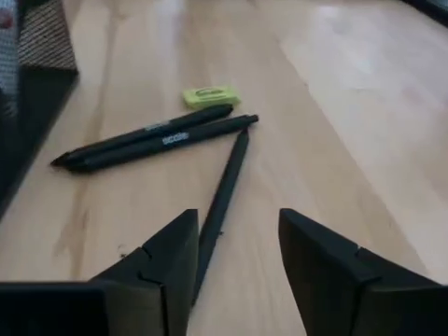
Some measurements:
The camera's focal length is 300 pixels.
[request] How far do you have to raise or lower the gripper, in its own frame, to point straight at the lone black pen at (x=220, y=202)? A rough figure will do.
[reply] 3 cm down
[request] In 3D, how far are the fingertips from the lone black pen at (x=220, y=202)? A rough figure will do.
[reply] 7 cm
